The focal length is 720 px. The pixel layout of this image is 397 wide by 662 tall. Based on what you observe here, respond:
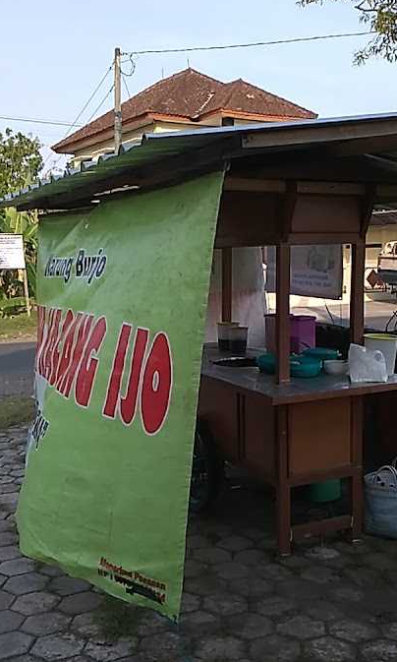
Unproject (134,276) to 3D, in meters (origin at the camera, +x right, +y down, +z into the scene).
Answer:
(-0.26, -0.22, 2.91)

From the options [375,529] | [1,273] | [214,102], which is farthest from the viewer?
[214,102]

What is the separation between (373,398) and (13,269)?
11936 mm

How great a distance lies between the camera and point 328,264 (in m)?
5.64

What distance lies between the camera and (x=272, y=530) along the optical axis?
447 cm

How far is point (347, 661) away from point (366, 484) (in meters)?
1.46

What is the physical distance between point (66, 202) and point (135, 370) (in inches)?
87.7

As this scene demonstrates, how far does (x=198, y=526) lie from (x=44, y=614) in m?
1.34

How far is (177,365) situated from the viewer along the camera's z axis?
2522mm

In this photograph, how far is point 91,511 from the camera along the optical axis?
2.89 m

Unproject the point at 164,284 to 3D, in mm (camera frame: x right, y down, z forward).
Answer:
(-125, -170, 2666)

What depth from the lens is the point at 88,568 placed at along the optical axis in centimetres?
288

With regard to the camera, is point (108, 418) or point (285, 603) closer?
point (108, 418)

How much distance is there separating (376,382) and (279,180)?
1.30 metres

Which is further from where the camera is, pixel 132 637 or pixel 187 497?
pixel 132 637

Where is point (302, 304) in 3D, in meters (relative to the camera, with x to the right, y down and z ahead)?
(3.07, -0.79, 21.26)

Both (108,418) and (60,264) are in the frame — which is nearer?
(108,418)

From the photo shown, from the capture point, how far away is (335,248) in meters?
5.51

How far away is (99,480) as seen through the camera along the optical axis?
9.41 ft

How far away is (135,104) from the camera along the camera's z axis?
23.5 meters

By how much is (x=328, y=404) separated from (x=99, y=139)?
66.2 ft

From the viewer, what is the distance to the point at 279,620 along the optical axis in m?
3.39

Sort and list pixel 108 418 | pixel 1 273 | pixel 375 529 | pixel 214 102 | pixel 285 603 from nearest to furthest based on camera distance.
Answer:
pixel 108 418 < pixel 285 603 < pixel 375 529 < pixel 1 273 < pixel 214 102
